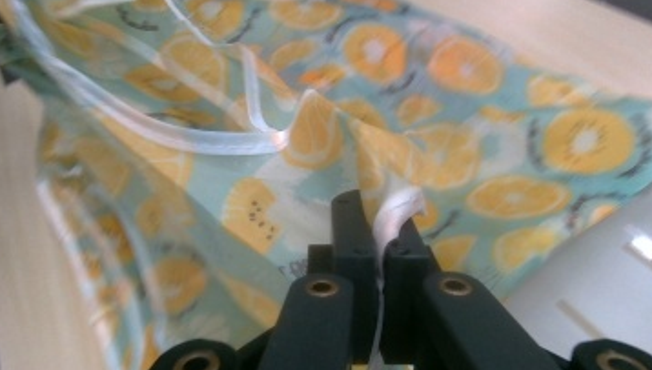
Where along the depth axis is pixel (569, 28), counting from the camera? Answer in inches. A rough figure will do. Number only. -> 16
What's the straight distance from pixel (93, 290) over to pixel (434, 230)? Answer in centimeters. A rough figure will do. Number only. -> 21
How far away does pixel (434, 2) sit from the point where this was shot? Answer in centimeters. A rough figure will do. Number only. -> 44
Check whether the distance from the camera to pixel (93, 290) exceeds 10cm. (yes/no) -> yes
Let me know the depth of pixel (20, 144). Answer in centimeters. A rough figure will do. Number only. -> 34
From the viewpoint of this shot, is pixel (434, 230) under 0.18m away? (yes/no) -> no
